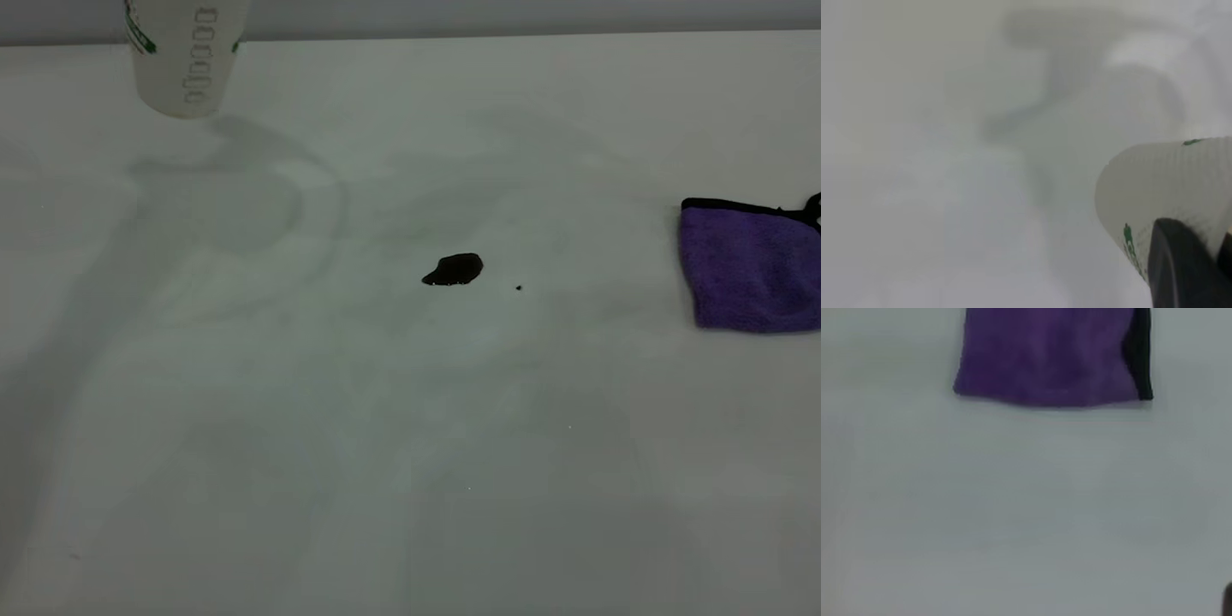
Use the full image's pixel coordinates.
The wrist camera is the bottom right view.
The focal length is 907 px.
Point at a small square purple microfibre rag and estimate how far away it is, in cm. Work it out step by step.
Position in the image: (1053, 322)
Edge pixels: (965, 319), (1150, 319)
Apparent span = 1150 - 965 = 185 px
Actual span ~ 11.6 cm
Distance = focal length * actual span / apparent span = 907 * 11.6 / 185 = 56.9 cm
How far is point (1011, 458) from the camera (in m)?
0.523
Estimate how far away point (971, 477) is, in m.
0.517
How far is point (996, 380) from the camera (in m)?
0.548
